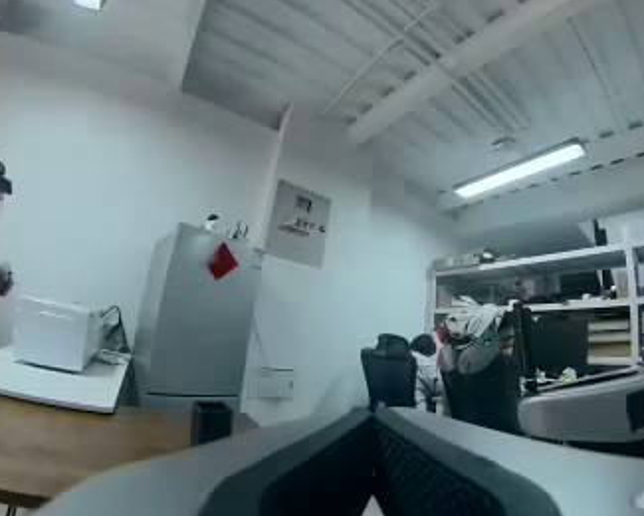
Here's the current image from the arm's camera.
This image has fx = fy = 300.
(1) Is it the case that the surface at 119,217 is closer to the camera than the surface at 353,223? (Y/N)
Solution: Y
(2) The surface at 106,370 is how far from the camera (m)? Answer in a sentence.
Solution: The camera sees the surface at 106,370 at a depth of 1.2m.
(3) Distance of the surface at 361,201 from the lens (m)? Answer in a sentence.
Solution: Looking through the camera, the surface at 361,201 is about 2.7m away.
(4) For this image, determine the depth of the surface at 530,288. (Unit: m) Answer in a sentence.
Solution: The range from the camera to the surface at 530,288 is 2.4m.
